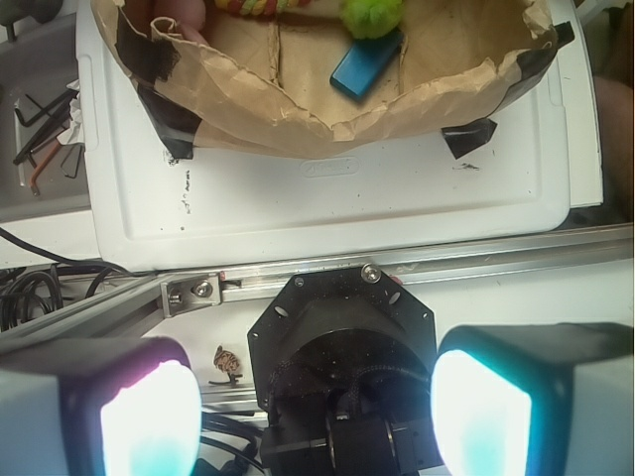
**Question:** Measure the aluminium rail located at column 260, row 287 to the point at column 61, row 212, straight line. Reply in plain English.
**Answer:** Roughly 196 millimetres in a straight line.

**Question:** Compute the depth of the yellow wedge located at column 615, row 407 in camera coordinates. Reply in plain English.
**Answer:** I don't see any yellow wedge in this image.

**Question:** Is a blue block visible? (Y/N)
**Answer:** Y

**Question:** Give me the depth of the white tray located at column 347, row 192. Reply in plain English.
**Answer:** I'd say 269 millimetres.

